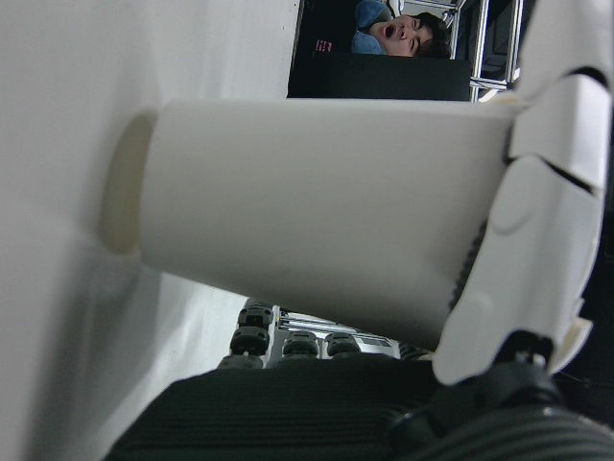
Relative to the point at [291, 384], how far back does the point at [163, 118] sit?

0.034m.

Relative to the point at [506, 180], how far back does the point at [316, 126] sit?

0.032m.

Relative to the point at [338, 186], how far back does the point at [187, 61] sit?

0.056m.

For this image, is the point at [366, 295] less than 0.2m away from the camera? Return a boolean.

True

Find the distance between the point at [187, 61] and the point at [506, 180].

0.125m.

